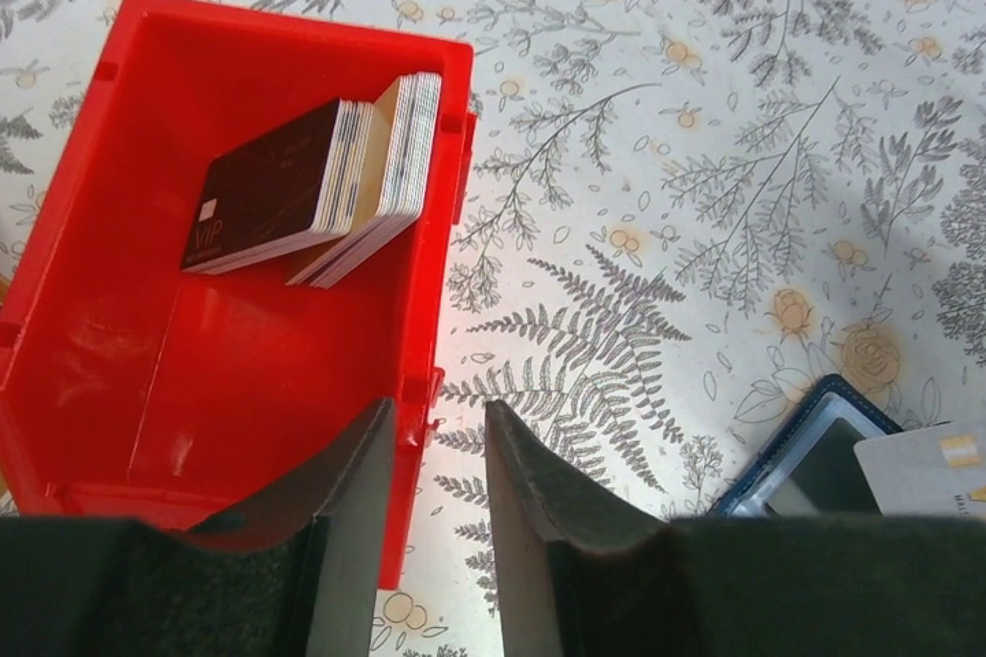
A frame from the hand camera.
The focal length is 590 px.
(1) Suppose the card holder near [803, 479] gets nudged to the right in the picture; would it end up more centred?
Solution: No
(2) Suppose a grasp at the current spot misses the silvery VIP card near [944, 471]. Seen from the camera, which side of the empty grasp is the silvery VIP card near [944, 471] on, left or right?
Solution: Right
